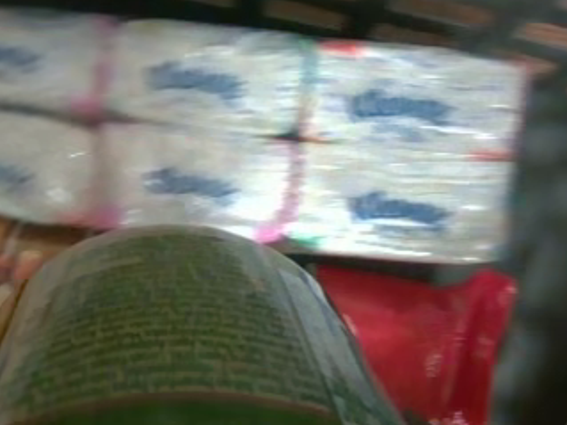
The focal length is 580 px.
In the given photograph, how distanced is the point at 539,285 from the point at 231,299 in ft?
0.610

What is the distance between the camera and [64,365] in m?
0.062

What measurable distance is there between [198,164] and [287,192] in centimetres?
2.4

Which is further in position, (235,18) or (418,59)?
(235,18)

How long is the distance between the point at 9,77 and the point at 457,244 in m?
0.126

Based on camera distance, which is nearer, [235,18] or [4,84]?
[4,84]

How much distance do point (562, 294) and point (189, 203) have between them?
5.88 inches

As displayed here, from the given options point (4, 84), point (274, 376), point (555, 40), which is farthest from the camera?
point (555, 40)

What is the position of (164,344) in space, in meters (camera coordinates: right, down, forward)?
(-0.014, 0.015, 0.065)

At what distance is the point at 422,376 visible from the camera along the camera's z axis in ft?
0.675

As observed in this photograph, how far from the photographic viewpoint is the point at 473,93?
0.154 metres

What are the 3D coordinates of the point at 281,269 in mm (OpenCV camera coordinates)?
(-1, 9, 91)

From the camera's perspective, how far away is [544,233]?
22.9 cm

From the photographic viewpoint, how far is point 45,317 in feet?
0.237

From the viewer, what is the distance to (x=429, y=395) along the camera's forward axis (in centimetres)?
20.6

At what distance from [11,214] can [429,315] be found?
0.458ft

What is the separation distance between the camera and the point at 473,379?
208 mm

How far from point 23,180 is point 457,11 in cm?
13.0

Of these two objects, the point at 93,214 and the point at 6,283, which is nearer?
the point at 93,214

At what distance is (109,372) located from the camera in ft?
0.198

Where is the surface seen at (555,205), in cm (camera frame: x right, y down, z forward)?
(9.6, -0.2, 22.7)

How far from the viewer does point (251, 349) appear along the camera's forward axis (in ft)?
0.223

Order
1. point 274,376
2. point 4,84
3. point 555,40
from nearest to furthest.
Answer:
point 274,376
point 4,84
point 555,40
